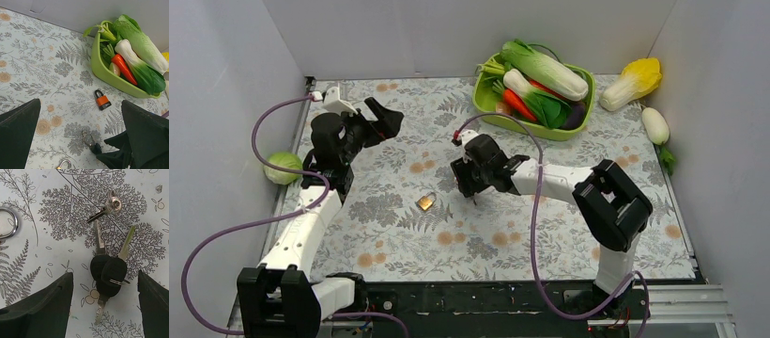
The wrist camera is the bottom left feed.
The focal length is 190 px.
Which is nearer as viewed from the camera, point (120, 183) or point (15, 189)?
point (120, 183)

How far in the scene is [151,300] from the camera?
0.331 feet

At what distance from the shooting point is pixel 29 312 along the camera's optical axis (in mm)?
76

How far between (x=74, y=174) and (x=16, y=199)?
6.0cm

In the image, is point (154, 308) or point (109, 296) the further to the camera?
point (109, 296)

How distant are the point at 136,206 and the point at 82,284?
86 mm

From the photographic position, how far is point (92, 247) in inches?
6.91

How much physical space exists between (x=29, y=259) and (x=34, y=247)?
0.042 ft

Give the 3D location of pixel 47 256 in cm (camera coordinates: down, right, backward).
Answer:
(0.3, -3.4, -18.7)

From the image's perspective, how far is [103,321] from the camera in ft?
0.604

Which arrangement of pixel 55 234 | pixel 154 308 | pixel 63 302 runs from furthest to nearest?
pixel 55 234 > pixel 63 302 > pixel 154 308

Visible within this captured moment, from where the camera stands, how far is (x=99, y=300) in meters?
0.180

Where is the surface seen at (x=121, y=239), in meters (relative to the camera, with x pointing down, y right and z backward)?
(-0.012, 0.033, -0.168)

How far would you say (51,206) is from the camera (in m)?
0.179

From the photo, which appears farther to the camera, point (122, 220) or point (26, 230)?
point (26, 230)

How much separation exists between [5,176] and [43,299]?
0.461 ft

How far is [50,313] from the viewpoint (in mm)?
94

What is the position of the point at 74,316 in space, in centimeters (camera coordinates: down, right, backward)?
(6.1, -0.9, -19.0)

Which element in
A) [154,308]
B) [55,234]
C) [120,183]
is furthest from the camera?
[55,234]

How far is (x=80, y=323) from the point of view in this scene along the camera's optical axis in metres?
0.190

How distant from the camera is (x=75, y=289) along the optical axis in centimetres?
18.6

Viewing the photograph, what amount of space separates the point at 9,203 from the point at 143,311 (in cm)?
15.2

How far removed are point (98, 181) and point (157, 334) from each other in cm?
12.9
